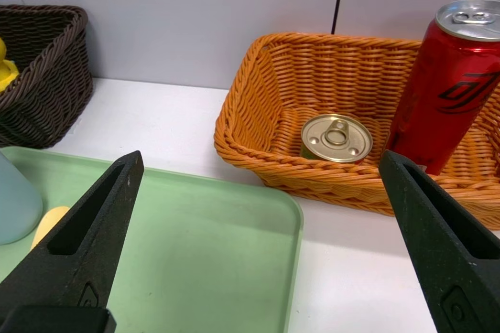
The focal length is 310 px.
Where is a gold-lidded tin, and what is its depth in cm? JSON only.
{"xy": [336, 137], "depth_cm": 29.5}
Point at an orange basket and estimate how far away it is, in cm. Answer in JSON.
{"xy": [308, 75], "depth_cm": 35.8}
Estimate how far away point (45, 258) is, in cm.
7.5
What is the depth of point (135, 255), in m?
0.282
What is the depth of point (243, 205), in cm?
30.7
